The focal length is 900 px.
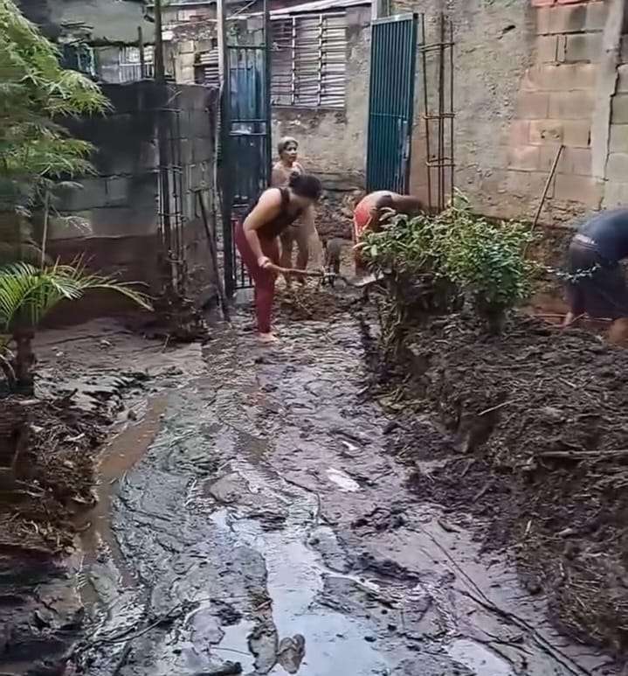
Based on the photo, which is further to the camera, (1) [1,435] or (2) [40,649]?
(1) [1,435]

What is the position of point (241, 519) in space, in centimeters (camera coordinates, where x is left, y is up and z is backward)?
(35, -88, -441)

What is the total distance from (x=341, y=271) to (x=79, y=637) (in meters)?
7.08

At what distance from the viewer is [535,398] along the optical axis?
468 centimetres

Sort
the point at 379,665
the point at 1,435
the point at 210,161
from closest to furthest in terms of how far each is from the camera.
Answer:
the point at 379,665 < the point at 1,435 < the point at 210,161

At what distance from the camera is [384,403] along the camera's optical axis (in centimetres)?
594

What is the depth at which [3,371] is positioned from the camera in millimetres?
4785

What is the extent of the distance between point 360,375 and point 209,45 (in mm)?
10497

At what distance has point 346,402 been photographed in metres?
6.04

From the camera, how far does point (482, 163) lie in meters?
9.02

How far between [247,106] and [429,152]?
6.50ft

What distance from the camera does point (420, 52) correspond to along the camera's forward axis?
9570mm

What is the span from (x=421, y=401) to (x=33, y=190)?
2649 mm

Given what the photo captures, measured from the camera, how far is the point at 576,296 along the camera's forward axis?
6402 millimetres

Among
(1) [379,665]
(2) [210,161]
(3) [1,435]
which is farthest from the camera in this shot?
(2) [210,161]

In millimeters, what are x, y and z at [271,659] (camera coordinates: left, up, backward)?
(157, -1177, -3299)

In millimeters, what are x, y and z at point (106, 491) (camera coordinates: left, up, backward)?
(1087, -803, -4730)

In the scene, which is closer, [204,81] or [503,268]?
[503,268]

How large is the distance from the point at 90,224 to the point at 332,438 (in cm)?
315

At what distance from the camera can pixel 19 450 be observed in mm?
3980

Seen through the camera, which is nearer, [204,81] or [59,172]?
[59,172]

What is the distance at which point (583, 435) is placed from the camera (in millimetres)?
4238

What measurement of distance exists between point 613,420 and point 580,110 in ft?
13.9
